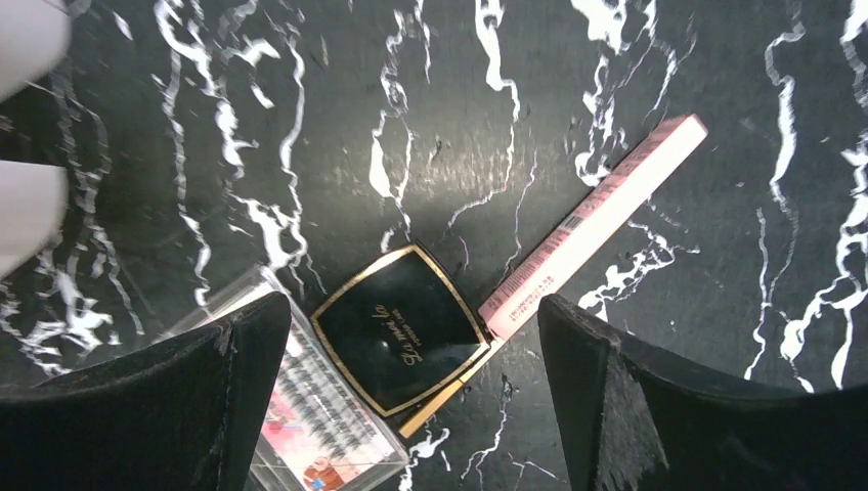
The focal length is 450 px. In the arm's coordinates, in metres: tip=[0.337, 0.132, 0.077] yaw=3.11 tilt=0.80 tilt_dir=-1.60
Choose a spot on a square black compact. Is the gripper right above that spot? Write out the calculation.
Square black compact: pixel (399, 329)
Going straight down, the gripper lands at: (415, 281)
Error right in the image ≈ -0.007 m
Error up in the image ≈ -0.021 m
Image right, in the arm's axes = (cos(yaw), sin(yaw)) = (cos(3.11), sin(3.11)) = (-1.000, 0.032)
Image up, in the arm's axes = (-sin(yaw), cos(yaw)) = (-0.032, -1.000)
Move = error right × image right + error up × image up = -0.007 × (-1.000, 0.032) + (-0.021) × (-0.032, -1.000) = (0.008, 0.021) m
New position = tip + move = (0.337, 0.132) + (0.008, 0.021) = (0.345, 0.153) m
Length of the move = √(0.008² + 0.021²) = 0.022 m
Lined up (within 0.02 m)? 0.022 ≥ 0.02, so no
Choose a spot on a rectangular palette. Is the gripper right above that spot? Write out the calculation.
Rectangular palette: pixel (323, 426)
Going straight down, the gripper lands at: (415, 281)
Error right in the image ≈ -0.047 m
Error up in the image ≈ -0.075 m
Image right, in the arm's axes = (cos(yaw), sin(yaw)) = (cos(3.11), sin(3.11)) = (-1.000, 0.032)
Image up, in the arm's axes = (-sin(yaw), cos(yaw)) = (-0.032, -1.000)
Move = error right × image right + error up × image up = -0.047 × (-1.000, 0.032) + (-0.075) × (-0.032, -1.000) = (0.049, 0.073) m
New position = tip + move = (0.337, 0.132) + (0.049, 0.073) = (0.386, 0.205) m
Length of the move = √(0.049² + 0.073²) = 0.088 m
Lined up (within 0.02 m)? 0.088 ≥ 0.02, so no
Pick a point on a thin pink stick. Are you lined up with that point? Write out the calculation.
Thin pink stick: pixel (598, 217)
Going straight down, the gripper lands at: (415, 281)
Error right in the image ≈ 0.081 m
Error up in the image ≈ 0.028 m
Image right, in the arm's axes = (cos(yaw), sin(yaw)) = (cos(3.11), sin(3.11)) = (-1.000, 0.032)
Image up, in the arm's axes = (-sin(yaw), cos(yaw)) = (-0.032, -1.000)
Move = error right × image right + error up × image up = 0.081 × (-1.000, 0.032) + 0.028 × (-0.032, -1.000) = (-0.082, -0.025) m
New position = tip + move = (0.337, 0.132) + (-0.082, -0.025) = (0.255, 0.107) m
Length of the move = √((-0.082)² + (-0.025)²) = 0.086 m
Lined up (within 0.02 m)? 0.086 ≥ 0.02, so no
